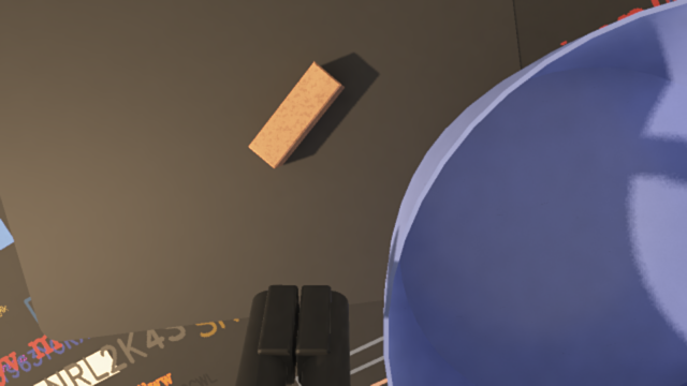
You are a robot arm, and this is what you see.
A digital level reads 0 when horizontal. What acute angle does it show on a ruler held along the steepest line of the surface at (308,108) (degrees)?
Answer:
0
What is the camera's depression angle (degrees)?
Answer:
79
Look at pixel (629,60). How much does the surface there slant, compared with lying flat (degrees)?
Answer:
83
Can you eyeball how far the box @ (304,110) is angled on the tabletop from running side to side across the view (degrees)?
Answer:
50
